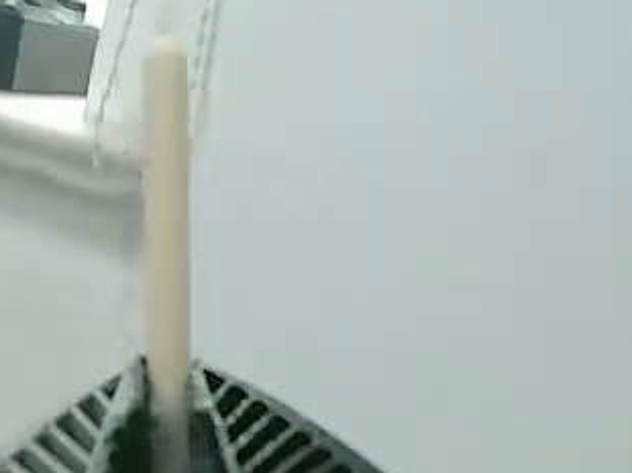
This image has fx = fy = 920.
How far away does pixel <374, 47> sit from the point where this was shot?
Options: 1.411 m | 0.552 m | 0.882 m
0.552 m

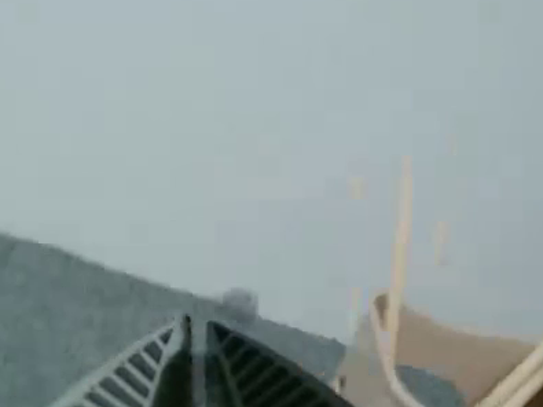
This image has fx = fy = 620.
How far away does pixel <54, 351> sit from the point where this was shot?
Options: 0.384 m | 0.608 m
0.384 m

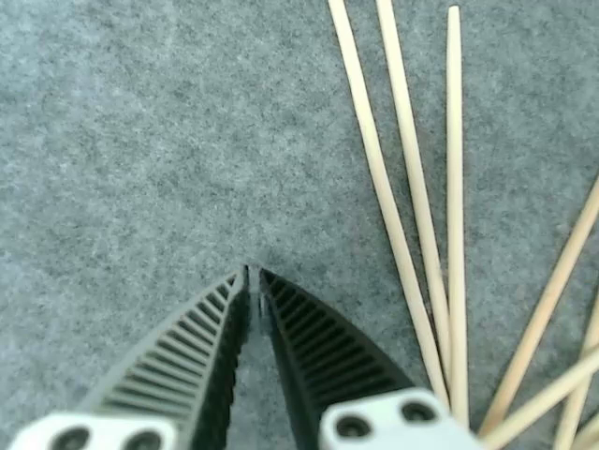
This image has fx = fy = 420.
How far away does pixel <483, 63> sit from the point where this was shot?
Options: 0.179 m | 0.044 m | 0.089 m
0.179 m

